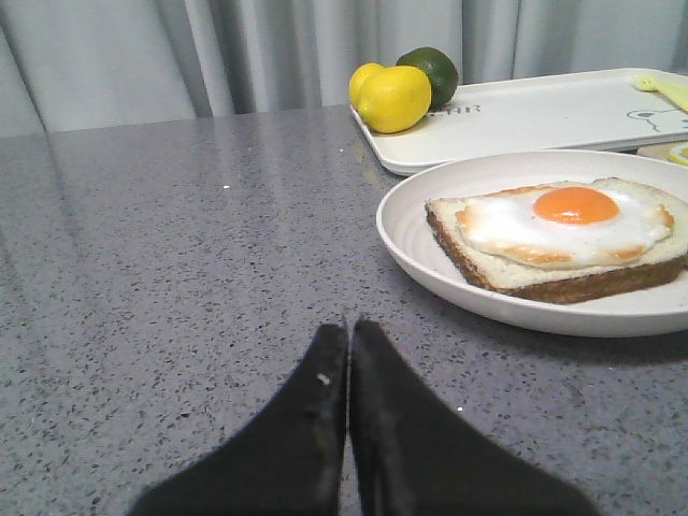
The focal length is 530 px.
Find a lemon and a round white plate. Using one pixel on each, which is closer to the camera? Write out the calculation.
Lemon: at (395, 96), depth ≈ 50.3 cm
Round white plate: at (656, 311), depth ≈ 19.4 cm
Compare the depths: 19.4 < 50.3
Closer to the camera: round white plate
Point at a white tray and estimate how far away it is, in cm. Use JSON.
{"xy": [588, 110], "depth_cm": 56.2}
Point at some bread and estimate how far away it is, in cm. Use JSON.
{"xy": [492, 273], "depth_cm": 24.7}
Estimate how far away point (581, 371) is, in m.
0.211
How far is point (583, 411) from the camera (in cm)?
19.3
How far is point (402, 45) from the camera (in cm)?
68.5
